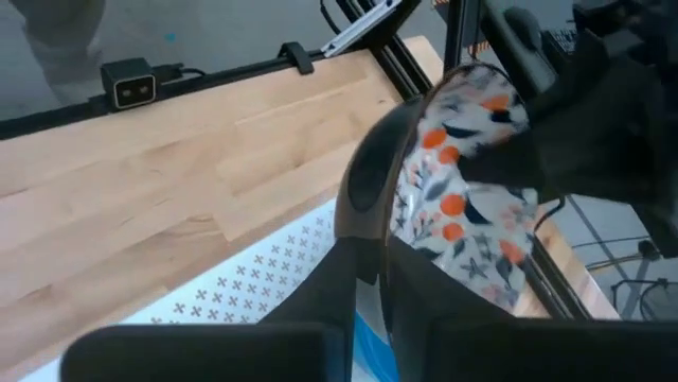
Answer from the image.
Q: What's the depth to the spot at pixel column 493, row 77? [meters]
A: 0.137
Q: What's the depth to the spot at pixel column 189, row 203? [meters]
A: 0.392
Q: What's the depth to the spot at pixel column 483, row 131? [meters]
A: 0.156
